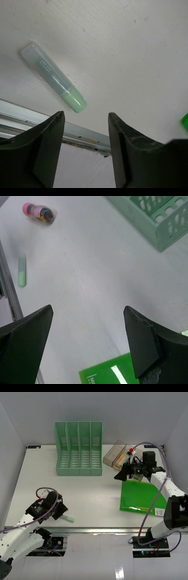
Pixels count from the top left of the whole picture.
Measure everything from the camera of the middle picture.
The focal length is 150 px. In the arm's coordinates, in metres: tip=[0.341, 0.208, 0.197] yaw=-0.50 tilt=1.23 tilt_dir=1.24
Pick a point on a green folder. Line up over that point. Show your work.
Green folder: at (125, 372)
Spot straight below the gripper: (129, 325)
Offset right in the image ≈ -0.012 m
Offset up in the image ≈ -0.085 m
Image right, in the arm's axes = (cos(yaw), sin(yaw)) = (cos(-0.50), sin(-0.50)) = (0.878, -0.479)
Image up, in the arm's axes = (-sin(yaw), cos(yaw)) = (0.479, 0.878)
Move = offset right × image right + offset up × image up = -0.012 × (0.878, -0.479) + (-0.085) × (0.479, 0.878) = (-0.051, -0.069) m
Goal = tip + move = (0.341, 0.208) + (-0.051, -0.069) = (0.290, 0.139) m
Distance to move = √((-0.051)² + (-0.069)²) = 0.086 m
Lined up before the move (within 0.02 m)? 0.086 ≥ 0.02, so no
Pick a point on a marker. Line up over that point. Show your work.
Marker: at (22, 270)
Spot straight below the gripper: (129, 325)
Offset right in the image ≈ -0.318 m
Offset up in the image ≈ 0.173 m
Image right, in the arm's axes = (cos(yaw), sin(yaw)) = (cos(-0.50), sin(-0.50)) = (0.878, -0.479)
Image up, in the arm's axes = (-sin(yaw), cos(yaw)) = (0.479, 0.878)
Move = offset right × image right + offset up × image up = -0.318 × (0.878, -0.479) + 0.173 × (0.479, 0.878) = (-0.196, 0.304) m
Goal = tip + move = (0.341, 0.208) + (-0.196, 0.304) = (0.145, 0.512) m
Distance to move = √((-0.196)² + 0.304²) = 0.362 m
Lined up before the move (within 0.02 m)? 0.362 ≥ 0.02, so no
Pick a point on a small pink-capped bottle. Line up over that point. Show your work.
Small pink-capped bottle: at (39, 212)
Spot straight below the gripper: (129, 325)
Offset right in the image ≈ -0.233 m
Offset up in the image ≈ 0.327 m
Image right, in the arm's axes = (cos(yaw), sin(yaw)) = (cos(-0.50), sin(-0.50)) = (0.878, -0.479)
Image up, in the arm's axes = (-sin(yaw), cos(yaw)) = (0.479, 0.878)
Move = offset right × image right + offset up × image up = -0.233 × (0.878, -0.479) + 0.327 × (0.479, 0.878) = (-0.048, 0.399) m
Goal = tip + move = (0.341, 0.208) + (-0.048, 0.399) = (0.293, 0.607) m
Distance to move = √((-0.048)² + 0.399²) = 0.402 m
Lined up before the move (within 0.02 m)? 0.402 ≥ 0.02, so no
